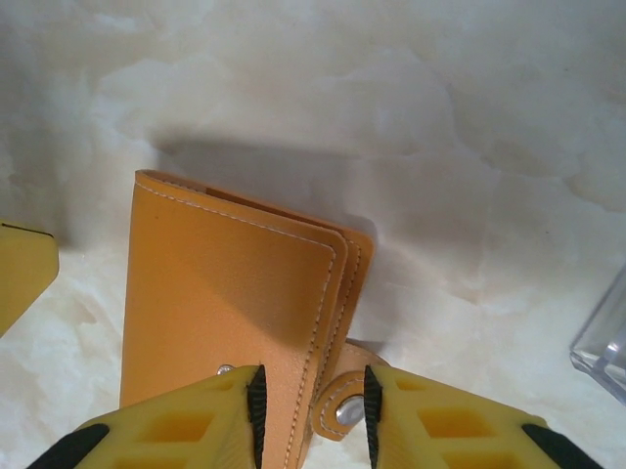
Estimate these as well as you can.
Tell me how the hand must move, in its own frame, to be at the card holder @ [230, 293]. Answer in a sentence.
Relative to the gripper's fingertips, the card holder @ [230, 293] is positioned 2.4 centimeters left, 1.1 centimeters up and 2.3 centimeters forward.

